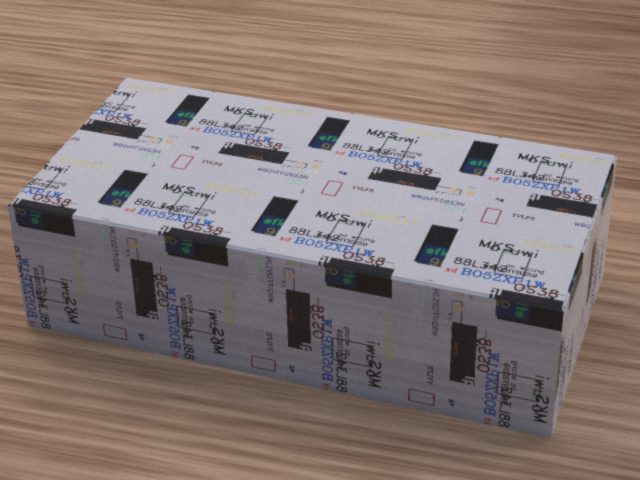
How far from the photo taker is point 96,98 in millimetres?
616

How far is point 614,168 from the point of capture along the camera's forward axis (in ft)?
1.568

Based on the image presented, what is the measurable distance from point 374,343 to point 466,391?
0.031 m

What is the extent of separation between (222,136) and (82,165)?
0.048m

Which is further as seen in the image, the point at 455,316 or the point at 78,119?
the point at 78,119

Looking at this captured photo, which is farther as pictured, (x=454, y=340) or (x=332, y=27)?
(x=332, y=27)

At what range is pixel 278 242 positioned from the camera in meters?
0.442

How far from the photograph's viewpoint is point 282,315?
0.449 m

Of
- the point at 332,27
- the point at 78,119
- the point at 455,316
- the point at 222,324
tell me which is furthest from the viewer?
the point at 332,27

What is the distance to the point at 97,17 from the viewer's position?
0.677 meters

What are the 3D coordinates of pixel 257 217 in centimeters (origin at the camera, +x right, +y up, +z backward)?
(-1.9, 0.7, -45.3)

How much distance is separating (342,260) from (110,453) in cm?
9.0

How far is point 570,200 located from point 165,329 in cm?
13.4

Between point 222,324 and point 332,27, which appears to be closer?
point 222,324

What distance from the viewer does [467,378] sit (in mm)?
438

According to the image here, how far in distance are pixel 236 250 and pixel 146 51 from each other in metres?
0.232

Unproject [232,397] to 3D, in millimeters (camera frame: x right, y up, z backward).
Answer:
(-27, -49, -459)

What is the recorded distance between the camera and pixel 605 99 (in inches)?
23.91

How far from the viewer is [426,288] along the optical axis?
424 millimetres

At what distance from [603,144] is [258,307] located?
0.629 feet

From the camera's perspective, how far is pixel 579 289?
0.441m

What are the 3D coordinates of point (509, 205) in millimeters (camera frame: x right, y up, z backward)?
(59, 11, -456)

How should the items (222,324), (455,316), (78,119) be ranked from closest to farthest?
(455,316) < (222,324) < (78,119)
